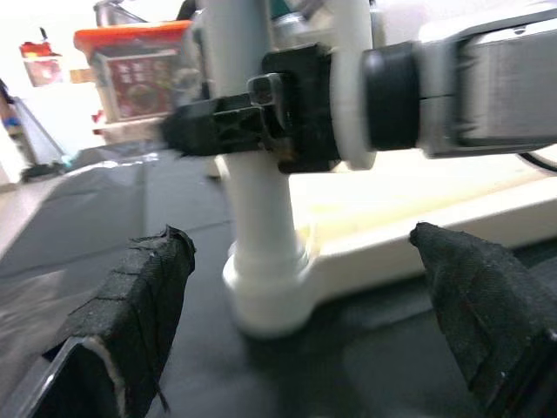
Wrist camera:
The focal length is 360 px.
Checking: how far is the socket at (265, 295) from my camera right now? Approximately 20.8 cm.
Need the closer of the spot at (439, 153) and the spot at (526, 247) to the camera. The spot at (439, 153).
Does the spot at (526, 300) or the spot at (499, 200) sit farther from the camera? The spot at (499, 200).
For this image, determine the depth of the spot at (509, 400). Approximately 6.6 cm.
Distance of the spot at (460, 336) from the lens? Approximately 8.0 cm.
